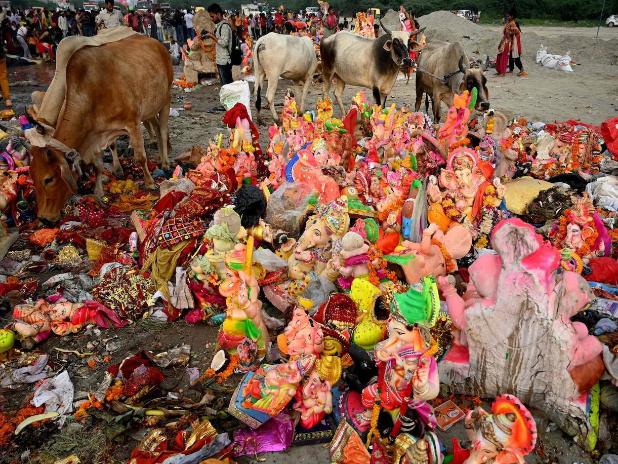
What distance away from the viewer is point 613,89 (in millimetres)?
12009

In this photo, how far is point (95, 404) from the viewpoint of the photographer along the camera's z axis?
339 cm

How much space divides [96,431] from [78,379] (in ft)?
2.34

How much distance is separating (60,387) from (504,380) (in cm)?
351

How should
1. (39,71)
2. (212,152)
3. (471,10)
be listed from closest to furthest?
(212,152), (39,71), (471,10)

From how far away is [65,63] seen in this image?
19.9 ft

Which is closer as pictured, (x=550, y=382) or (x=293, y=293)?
(x=550, y=382)

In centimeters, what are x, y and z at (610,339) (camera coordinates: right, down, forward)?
(213, 76, 299)

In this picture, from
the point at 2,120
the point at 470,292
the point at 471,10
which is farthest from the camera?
the point at 471,10

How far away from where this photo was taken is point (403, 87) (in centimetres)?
1452

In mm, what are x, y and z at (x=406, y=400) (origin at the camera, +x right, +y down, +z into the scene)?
(583, 1003, 2531)

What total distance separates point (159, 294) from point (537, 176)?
5330 millimetres

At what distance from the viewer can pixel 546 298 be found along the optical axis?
2.64 m

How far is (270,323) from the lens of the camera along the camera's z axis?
4.02m

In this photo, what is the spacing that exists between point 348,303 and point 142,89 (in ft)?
18.4

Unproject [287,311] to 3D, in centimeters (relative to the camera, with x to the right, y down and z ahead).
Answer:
(-21, 77, 411)

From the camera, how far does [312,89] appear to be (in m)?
14.2

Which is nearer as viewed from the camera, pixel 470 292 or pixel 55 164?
pixel 470 292

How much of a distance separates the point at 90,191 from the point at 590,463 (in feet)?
23.7

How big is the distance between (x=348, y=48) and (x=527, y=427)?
9.68 meters

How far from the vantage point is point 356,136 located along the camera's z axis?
707 cm

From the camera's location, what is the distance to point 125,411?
328 centimetres

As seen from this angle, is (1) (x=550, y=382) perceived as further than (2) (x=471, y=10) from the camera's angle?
No
